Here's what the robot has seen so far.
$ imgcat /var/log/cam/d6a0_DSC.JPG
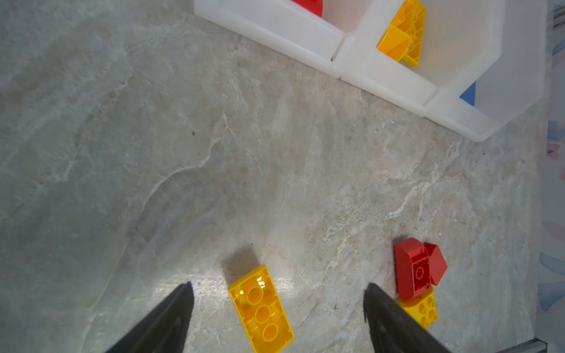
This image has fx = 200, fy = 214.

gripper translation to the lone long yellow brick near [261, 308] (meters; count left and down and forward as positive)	[0.012, 0.062, 0.034]
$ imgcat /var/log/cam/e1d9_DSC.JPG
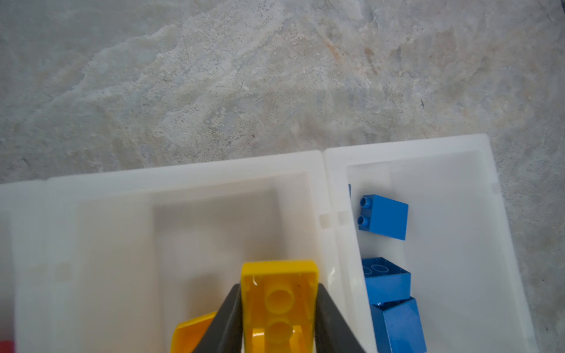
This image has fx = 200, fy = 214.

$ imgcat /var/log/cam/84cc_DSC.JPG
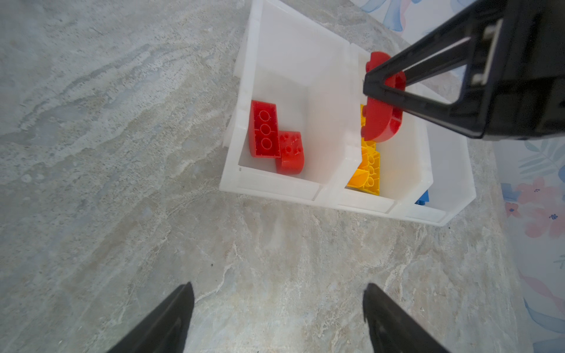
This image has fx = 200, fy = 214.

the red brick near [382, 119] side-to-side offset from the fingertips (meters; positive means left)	-0.091
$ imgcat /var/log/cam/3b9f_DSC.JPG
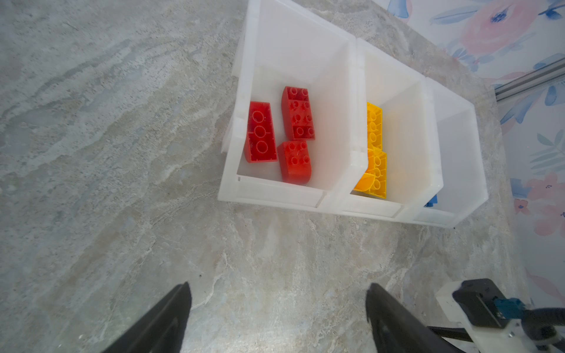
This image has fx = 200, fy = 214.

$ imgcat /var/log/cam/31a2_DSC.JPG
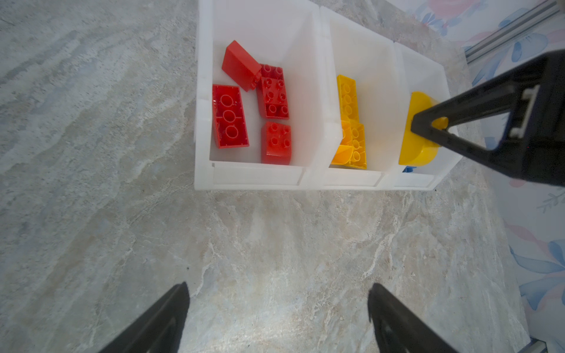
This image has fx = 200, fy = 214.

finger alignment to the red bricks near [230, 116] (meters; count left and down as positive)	[0.048, -0.050]
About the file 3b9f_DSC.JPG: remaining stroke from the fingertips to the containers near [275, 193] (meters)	0.106
